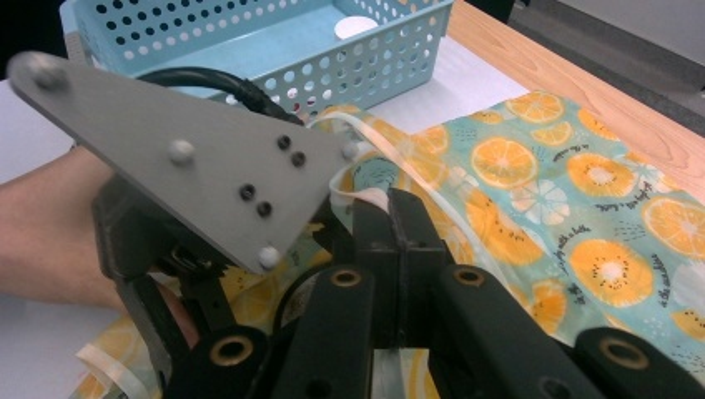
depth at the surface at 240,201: 10.7 cm.
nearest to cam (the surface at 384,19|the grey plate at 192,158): The grey plate at 192,158.
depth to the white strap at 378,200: 11.1 cm.
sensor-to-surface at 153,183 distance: 9.2 cm.
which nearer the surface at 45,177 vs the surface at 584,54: The surface at 45,177.
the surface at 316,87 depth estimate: 28.4 cm.
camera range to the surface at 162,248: 13.4 cm.
